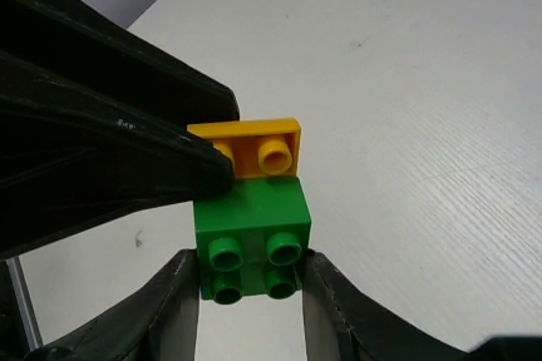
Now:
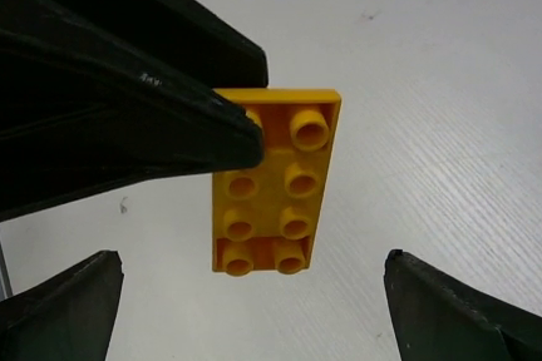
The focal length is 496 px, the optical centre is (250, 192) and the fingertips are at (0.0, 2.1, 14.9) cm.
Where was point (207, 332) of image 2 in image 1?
[220, 357]
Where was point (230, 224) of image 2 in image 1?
[216, 255]
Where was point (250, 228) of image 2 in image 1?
[238, 258]
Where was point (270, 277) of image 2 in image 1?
[269, 302]
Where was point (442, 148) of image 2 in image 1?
[434, 163]
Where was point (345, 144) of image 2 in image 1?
[343, 166]
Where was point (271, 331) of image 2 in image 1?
[280, 352]
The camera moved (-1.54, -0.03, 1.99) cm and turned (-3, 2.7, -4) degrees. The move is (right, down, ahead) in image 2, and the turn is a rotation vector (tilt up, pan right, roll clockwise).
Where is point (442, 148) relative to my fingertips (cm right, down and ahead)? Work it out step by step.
Match in image 1: (434, 163)
Lens distortion: small
Without the rotation = (434, 163) rotated by (3, -2.7, 4) degrees = (411, 150)
Disparity in x = 411 - 442 = -31 px
Pixels from centre = 411 - 250 = 161 px
Depth = (focal length * move right - pixels from centre * move ahead) / disparity = (496 * (-1.54) - 161 * 1.99) / (-31) = (-763.84 - 320.39) / (-31) = -1084.23 / (-31) = 35.0 cm
Right of the camera = (x - centre x) * depth / focal length = (442 - 250) * 35.0 / 496 = 13.5 cm
Down from the camera = (y - centre y) * depth / focal length = (148 - 192) * 35.0 / 496 = -3.1 cm
From the fingertips = (right, down, depth) - fingertips = (13.5, -3.1, 35.0) - (0.0, 2.1, 14.9) = (13.5, -5.2, 20.1) cm
Would closing now pinch that exact spot? no
